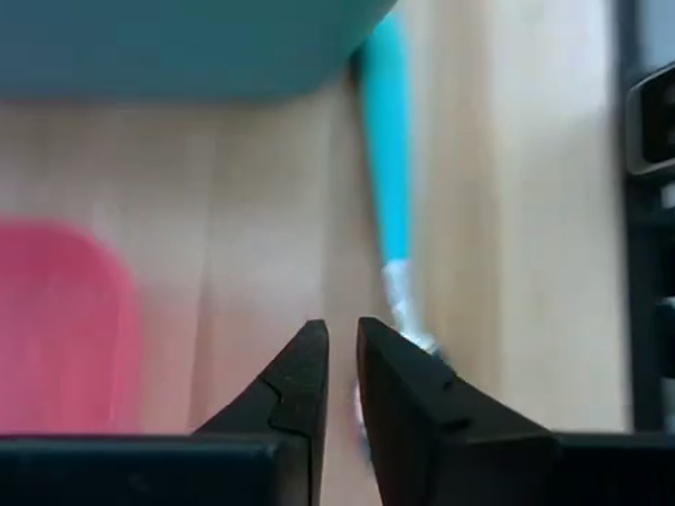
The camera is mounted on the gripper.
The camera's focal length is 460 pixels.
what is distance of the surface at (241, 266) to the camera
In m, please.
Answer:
0.170 m
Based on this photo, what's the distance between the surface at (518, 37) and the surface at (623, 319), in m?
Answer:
0.138 m
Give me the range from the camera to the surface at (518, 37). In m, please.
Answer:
0.220 m
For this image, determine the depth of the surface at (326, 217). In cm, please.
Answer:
18.2 cm
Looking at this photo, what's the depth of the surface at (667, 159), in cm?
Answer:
19.9 cm
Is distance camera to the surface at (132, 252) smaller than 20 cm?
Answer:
yes
